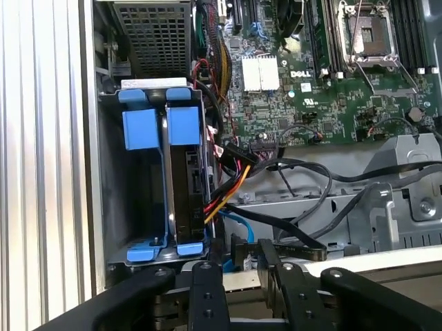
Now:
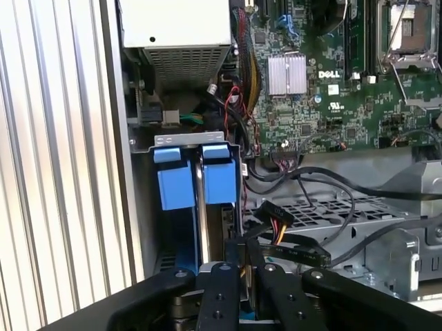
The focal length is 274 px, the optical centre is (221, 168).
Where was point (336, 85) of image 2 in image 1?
[308, 84]
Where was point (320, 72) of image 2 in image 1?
[292, 72]
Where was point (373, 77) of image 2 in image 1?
[341, 73]
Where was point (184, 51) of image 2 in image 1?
[150, 11]
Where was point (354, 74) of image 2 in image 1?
[322, 70]
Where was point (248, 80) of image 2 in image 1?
[220, 65]
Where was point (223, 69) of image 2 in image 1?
[200, 68]
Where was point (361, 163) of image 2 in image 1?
[342, 157]
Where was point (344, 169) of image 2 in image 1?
[325, 163]
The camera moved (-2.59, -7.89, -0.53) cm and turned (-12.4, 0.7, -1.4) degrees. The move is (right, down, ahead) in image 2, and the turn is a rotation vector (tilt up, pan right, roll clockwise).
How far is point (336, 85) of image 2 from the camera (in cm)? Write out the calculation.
In image 1: (308, 84)
Lens distortion: small
With the camera's turn undone = (308, 84) rotated by (12.4, -0.7, 1.4) degrees = (315, 16)
Parallax in y = 16 - 85 = -69 px
Pixels from centre = 16 - 168 = -152 px
Depth = (focal length · move down - pixels from centre · move ahead) / parallax = (274 · (-7.89) - (-152) · (-0.53)) / (-69) = (-2161.86 - 80.56) / (-69) = -2242.42 / (-69) = 32.5 cm
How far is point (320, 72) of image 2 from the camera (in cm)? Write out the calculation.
In image 1: (292, 72)
Lens distortion: small
With the camera's turn undone = (292, 72) rotated by (12.4, -0.7, 1.4) degrees = (299, 1)
Parallax in y = 1 - 72 = -71 px
Pixels from centre = 1 - 168 = -167 px
Depth = (focal length · move down - pixels from centre · move ahead) / parallax = (274 · (-7.89) - (-167) · (-0.53)) / (-71) = (-2161.86 - 88.51) / (-71) = -2250.37 / (-71) = 31.7 cm
